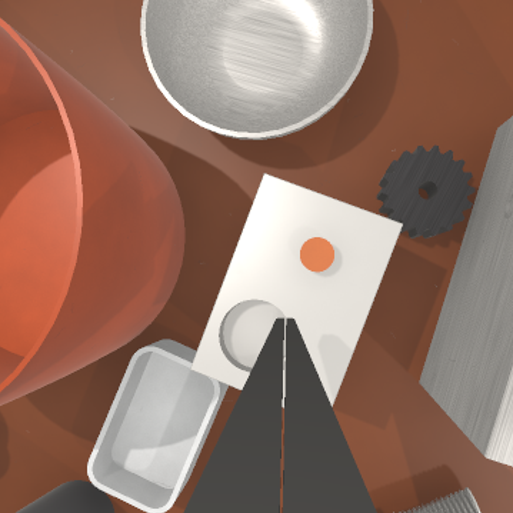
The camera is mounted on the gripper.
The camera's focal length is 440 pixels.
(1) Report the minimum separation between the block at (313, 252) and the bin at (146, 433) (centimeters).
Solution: 1.2
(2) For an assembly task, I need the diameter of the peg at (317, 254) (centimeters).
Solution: 1.7
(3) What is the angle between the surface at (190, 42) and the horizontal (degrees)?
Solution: 36
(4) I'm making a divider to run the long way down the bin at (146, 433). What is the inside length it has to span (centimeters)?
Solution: 9.2
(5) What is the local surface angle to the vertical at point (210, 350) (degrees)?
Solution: 90
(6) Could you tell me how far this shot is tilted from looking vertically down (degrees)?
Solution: 9
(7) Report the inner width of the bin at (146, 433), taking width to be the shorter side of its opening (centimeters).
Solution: 5.5
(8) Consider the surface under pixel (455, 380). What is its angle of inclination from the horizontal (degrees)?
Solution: 90
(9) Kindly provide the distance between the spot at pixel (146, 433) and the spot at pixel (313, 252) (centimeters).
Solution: 18.8
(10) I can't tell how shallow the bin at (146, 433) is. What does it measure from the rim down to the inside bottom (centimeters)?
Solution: 2.6
